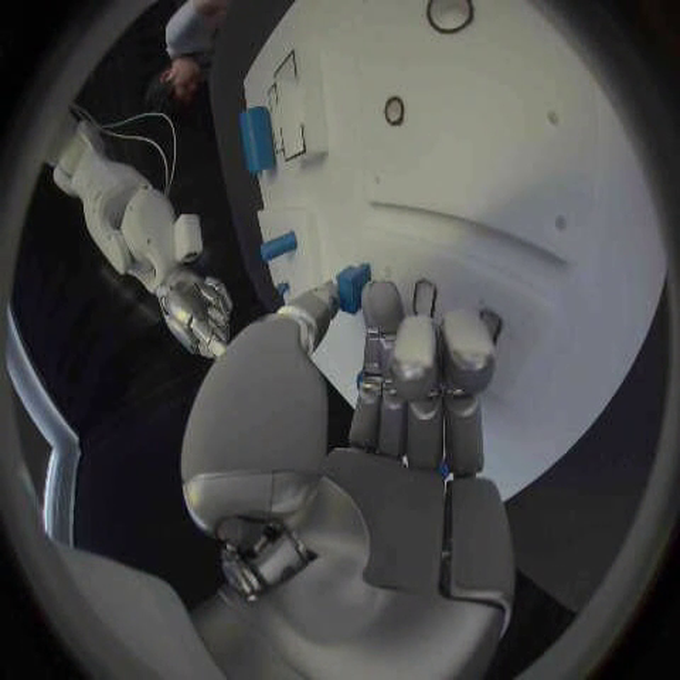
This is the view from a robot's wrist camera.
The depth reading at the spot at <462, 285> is 8 cm.
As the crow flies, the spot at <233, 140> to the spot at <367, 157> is 39 cm.
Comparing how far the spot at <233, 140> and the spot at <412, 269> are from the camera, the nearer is the spot at <412, 269>.
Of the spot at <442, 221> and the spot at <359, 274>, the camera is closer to the spot at <442, 221>.
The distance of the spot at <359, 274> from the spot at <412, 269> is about 4 cm.
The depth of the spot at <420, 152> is 7 cm.
